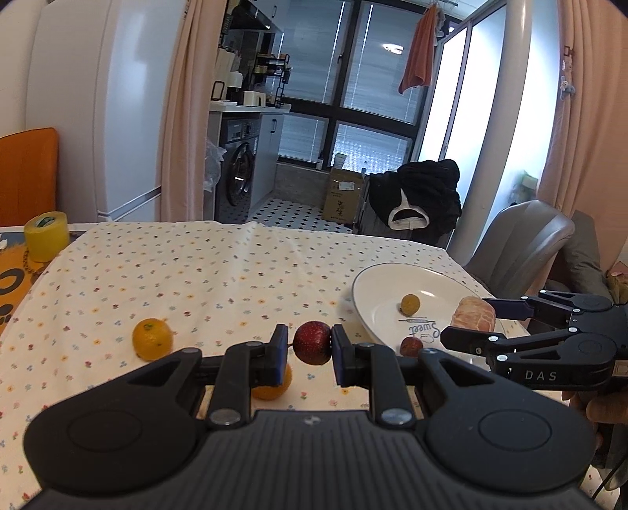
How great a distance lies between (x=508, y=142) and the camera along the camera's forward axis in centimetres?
100.0

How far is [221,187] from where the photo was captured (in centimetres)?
162.7

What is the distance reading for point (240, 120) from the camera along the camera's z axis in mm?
1591

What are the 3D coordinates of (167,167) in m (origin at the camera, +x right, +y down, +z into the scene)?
(-0.574, -0.379, 1.027)

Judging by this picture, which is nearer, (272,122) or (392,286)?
(392,286)

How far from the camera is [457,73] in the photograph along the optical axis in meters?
1.541

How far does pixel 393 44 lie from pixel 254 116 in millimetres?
1593

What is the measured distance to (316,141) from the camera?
2.701 meters

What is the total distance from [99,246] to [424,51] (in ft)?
7.136

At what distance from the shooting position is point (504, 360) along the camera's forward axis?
13.8 cm

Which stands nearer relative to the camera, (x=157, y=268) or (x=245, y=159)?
(x=157, y=268)

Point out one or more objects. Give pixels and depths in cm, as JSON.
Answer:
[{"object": "small yellow fruit", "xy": [410, 304], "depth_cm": 35.1}, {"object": "plate", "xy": [393, 283], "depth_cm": 38.9}, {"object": "round red fruit", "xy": [313, 342], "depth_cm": 13.3}, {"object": "mandarin", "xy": [152, 339], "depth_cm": 22.0}]

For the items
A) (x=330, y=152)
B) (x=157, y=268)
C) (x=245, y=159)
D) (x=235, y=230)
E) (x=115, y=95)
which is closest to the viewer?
(x=157, y=268)

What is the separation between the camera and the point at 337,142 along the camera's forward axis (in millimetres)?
2679

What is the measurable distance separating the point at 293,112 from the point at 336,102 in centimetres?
43.8

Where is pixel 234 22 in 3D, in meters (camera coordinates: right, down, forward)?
(-0.555, -1.724, 1.521)

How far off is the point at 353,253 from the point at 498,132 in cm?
109.0

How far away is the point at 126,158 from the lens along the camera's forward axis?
792mm
